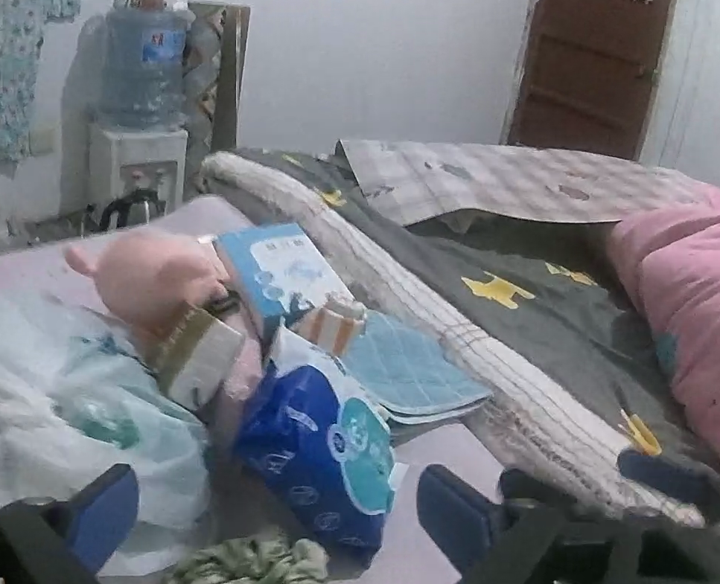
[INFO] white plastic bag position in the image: [49, 425]
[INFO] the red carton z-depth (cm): Can't see any red carton.
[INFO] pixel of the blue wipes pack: [323, 454]
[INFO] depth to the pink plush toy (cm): 37.3
